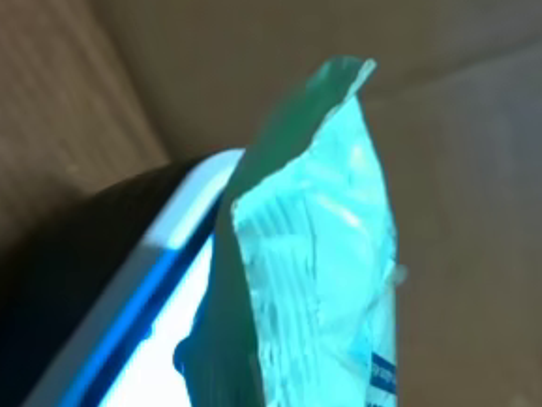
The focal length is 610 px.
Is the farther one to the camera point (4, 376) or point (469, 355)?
point (469, 355)

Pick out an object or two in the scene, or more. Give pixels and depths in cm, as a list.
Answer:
- white scanner (89,381): 13.2 cm
- thin green packet (306,342): 6.9 cm

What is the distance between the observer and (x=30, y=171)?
0.212 metres

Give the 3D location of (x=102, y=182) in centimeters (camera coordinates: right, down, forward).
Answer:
(-6.4, -0.8, 23.5)

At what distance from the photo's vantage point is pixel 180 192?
15.1 centimetres

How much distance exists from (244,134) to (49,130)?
0.077 meters

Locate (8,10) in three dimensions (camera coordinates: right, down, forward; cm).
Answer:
(-9.3, -6.9, 22.0)

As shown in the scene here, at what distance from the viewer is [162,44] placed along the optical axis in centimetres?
25.8

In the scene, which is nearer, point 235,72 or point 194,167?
point 194,167

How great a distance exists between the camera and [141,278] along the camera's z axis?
14.2cm

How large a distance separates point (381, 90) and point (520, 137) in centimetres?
5.2

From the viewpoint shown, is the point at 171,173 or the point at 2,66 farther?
the point at 2,66

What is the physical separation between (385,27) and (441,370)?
0.481 ft

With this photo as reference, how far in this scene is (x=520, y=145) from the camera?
209 mm

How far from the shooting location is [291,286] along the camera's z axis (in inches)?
2.78

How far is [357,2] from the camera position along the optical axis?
216mm

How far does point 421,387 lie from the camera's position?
10.56 inches

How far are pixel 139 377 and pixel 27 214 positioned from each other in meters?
0.092
